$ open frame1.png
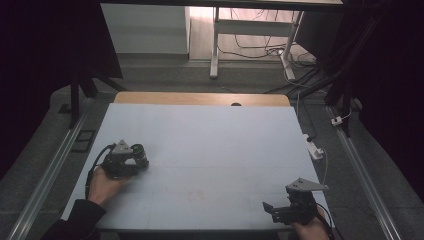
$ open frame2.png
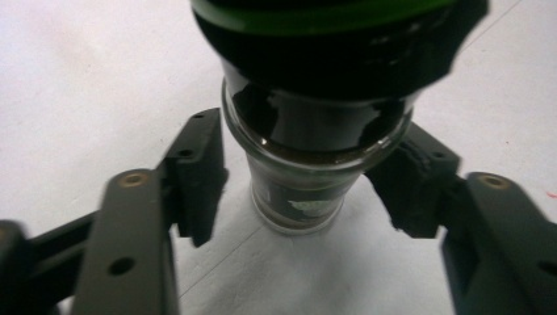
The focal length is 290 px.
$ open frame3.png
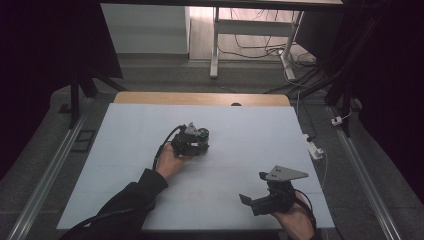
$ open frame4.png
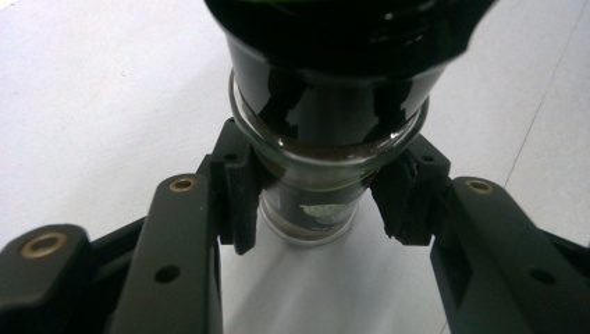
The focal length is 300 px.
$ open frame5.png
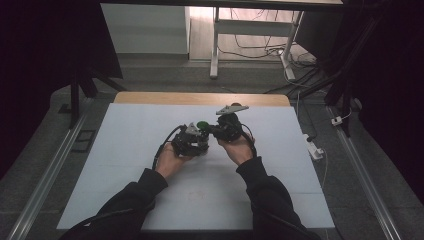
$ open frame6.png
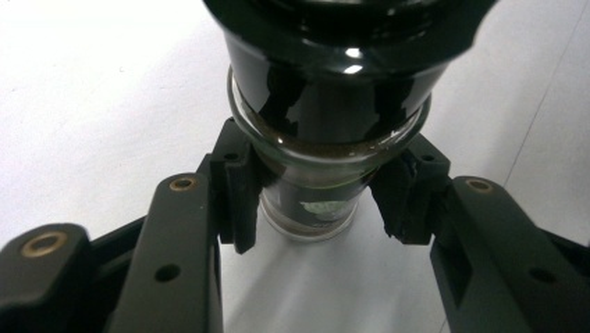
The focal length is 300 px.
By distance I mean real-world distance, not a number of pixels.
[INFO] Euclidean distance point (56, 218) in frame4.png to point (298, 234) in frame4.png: 4.2 inches.
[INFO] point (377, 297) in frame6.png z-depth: 4.6 inches.
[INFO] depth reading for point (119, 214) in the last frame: 5.1 inches.
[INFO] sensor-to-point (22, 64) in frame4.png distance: 6.6 inches.
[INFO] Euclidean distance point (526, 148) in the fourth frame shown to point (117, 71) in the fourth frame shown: 8.6 inches.
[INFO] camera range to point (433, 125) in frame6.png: 5.9 inches.
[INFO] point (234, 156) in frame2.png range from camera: 5.6 inches.
